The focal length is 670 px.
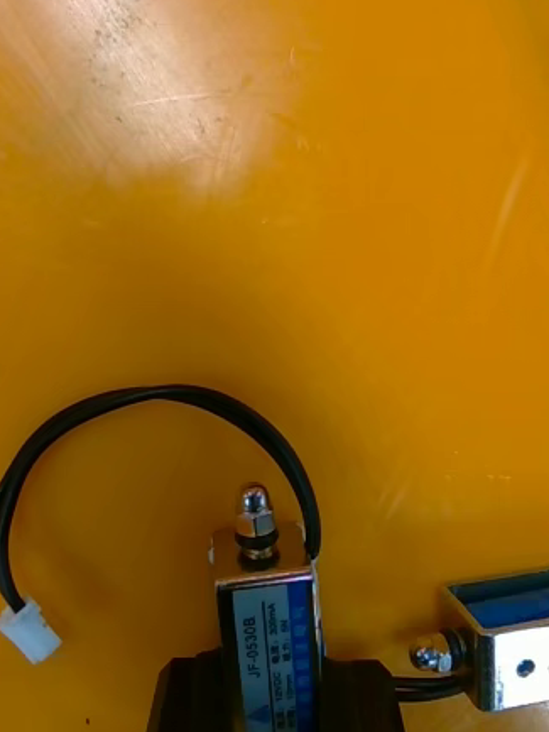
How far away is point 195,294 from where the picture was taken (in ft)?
0.31

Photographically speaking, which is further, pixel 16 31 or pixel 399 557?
pixel 399 557

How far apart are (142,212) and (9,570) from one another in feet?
0.18

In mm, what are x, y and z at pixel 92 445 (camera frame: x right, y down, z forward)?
(-26, 11, 96)

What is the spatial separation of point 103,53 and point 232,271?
1.30 inches

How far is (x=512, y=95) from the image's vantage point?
0.10 meters

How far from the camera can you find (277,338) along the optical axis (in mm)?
97

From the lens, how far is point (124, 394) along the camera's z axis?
0.310 feet

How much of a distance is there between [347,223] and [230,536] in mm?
49

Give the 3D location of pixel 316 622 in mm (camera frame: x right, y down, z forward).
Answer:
(6, 36, 93)

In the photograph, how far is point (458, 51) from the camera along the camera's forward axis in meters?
0.09

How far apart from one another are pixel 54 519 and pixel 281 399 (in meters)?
0.04

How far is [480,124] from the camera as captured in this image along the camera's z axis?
9.6 centimetres

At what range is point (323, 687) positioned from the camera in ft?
0.30

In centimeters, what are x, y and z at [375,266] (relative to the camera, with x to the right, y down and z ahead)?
(1.5, -1.5, 9.8)

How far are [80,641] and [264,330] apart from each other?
0.06 m

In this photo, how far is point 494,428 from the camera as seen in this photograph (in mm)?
105

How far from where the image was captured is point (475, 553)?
109 millimetres

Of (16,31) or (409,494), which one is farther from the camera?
(409,494)

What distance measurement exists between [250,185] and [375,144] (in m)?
0.02
